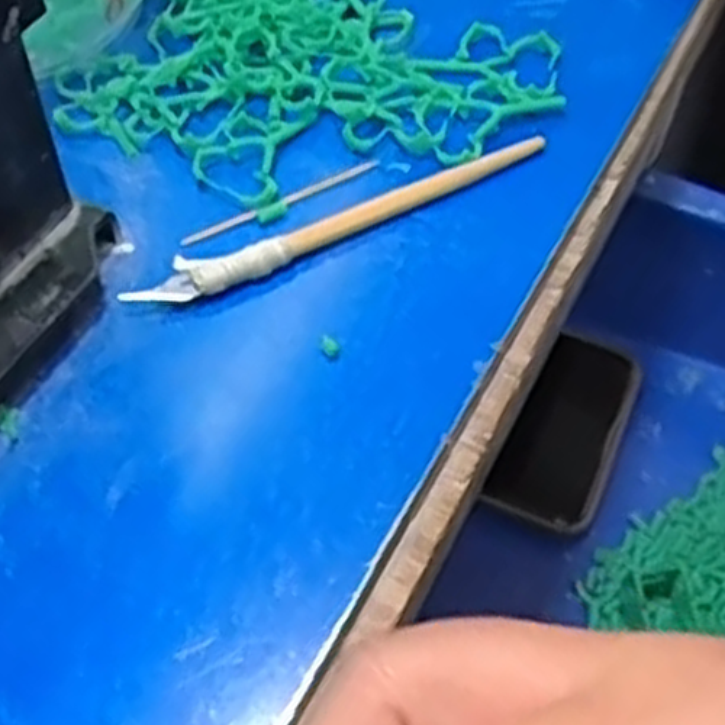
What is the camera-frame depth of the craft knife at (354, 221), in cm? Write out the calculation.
Opposite edges: (119, 299), (537, 154)
Real size parallel to the image plane ≈ 11.7 cm
Apparent size = √((537 − 119)² + (299 − 154)²) = 442 px
Focal length ≈ 1100 px
Depth = focal length × real size / apparent size = 1100 × 11.7 / 442 = 29.1 cm
